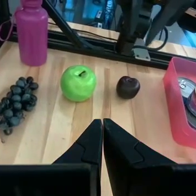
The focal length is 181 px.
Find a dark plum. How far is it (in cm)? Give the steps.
Position in the image: (127, 87)
Opposite edges: (116, 84), (138, 91)
Span in the image = √((138 - 116)² + (91 - 84)²) = 23 px
Real span ≈ 5.5 cm
Distance from the camera = focal length × real span / span in the image = 181 × 5.5 / 23 = 43.3 cm
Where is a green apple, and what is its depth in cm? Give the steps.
Position in the image: (78, 83)
Opposite edges: (60, 83), (96, 83)
Span in the image = 96 - 60 = 36 px
Real span ≈ 7.8 cm
Distance from the camera = focal length × real span / span in the image = 181 × 7.8 / 36 = 39.2 cm
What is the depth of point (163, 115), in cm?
44.7
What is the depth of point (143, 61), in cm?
56.2
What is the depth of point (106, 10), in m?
2.352
